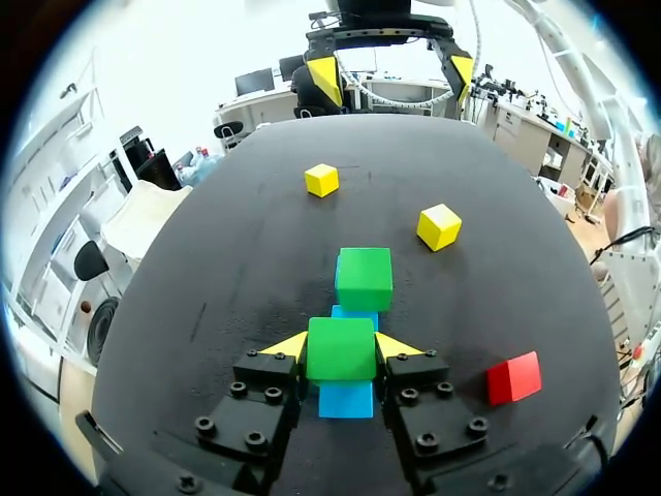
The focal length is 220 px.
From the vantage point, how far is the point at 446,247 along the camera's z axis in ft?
0.673

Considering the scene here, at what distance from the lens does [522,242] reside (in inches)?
7.80

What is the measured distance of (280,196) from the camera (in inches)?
11.36

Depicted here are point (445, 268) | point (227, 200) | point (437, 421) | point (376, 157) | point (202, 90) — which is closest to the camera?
point (437, 421)

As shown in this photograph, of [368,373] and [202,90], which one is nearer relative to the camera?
[368,373]

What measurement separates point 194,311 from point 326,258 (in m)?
0.148

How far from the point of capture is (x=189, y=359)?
0.145 m

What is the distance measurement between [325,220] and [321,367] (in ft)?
0.599

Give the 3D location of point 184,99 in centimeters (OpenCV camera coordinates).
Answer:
(-170.2, -166.9, 144.9)

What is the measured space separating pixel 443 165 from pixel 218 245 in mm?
359

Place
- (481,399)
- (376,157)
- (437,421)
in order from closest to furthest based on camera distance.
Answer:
1. (437,421)
2. (481,399)
3. (376,157)

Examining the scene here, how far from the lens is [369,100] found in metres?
1.985

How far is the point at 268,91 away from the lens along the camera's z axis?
2.102 m

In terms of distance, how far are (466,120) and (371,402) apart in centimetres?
282.9

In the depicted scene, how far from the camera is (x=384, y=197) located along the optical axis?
0.265 m

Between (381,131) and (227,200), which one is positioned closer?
(227,200)

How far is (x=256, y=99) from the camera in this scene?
6.085ft

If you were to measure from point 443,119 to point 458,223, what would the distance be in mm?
537

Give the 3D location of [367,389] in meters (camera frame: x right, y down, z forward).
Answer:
(0.015, 0.076, 0.103)

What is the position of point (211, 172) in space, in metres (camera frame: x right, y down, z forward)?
(-0.285, -0.178, 0.394)

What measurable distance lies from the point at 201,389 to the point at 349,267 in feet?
0.529

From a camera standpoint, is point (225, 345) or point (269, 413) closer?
point (269, 413)

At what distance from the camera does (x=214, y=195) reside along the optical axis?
0.319 m
